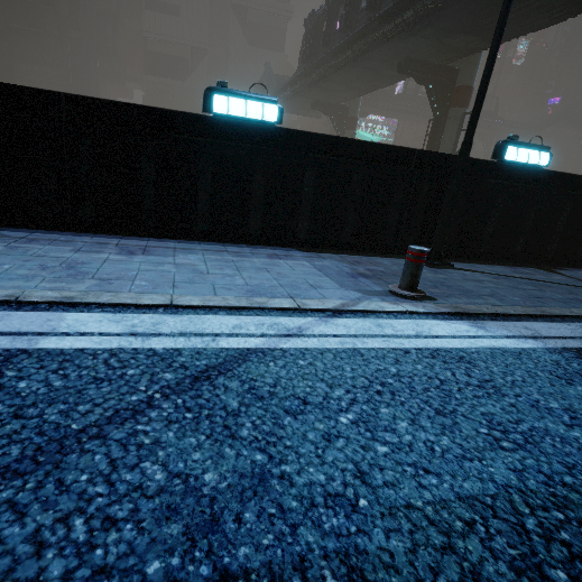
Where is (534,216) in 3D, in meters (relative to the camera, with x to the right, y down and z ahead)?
(5.20, -1.55, 8.29)

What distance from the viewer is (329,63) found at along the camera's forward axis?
25097 mm

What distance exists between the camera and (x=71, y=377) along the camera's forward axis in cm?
194

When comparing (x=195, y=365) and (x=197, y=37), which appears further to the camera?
(x=197, y=37)

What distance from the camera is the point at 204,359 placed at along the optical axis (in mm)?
2370

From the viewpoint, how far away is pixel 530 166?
8045mm

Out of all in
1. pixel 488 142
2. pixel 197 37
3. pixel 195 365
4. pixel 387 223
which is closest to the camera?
pixel 195 365

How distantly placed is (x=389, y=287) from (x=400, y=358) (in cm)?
197

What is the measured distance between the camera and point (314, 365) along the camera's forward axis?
2.53 metres

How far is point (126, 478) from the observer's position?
4.45ft

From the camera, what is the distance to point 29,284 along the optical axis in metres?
3.23

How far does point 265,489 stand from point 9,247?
4.73 m

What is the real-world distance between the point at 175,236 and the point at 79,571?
563 cm

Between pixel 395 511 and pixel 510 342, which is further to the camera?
pixel 510 342

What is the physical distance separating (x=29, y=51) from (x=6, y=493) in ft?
214

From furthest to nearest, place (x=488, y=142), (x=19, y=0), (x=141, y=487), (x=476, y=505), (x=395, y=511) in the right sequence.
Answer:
(x=488, y=142) > (x=19, y=0) > (x=476, y=505) > (x=395, y=511) > (x=141, y=487)

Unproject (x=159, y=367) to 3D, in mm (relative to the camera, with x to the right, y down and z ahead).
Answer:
(-838, 489, 2191)

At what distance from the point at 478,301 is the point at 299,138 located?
3923 mm

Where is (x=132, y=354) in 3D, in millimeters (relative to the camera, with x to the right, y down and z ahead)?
(-1056, 429, 2286)

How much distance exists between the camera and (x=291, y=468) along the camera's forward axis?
1.56 metres

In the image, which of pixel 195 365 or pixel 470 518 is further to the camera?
pixel 195 365

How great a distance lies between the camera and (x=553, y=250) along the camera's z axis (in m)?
8.76

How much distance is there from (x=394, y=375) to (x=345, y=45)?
25.0 m
